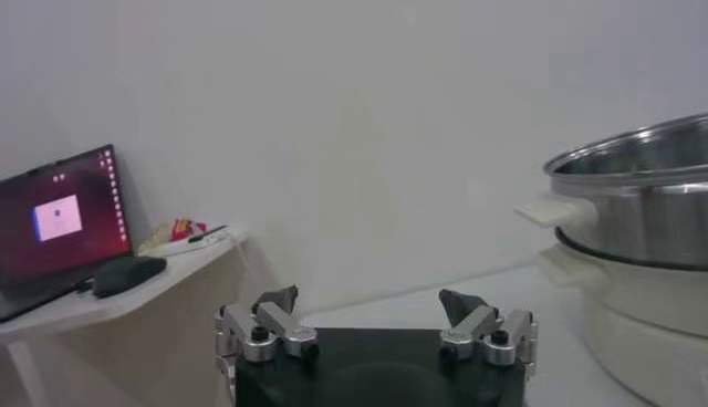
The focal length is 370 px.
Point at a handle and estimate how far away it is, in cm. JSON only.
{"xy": [554, 211], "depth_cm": 32.3}
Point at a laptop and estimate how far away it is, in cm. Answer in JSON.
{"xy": [64, 235], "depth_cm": 75.4}
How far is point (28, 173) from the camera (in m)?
0.769
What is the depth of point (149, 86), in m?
0.709
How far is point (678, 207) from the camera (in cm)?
24.7
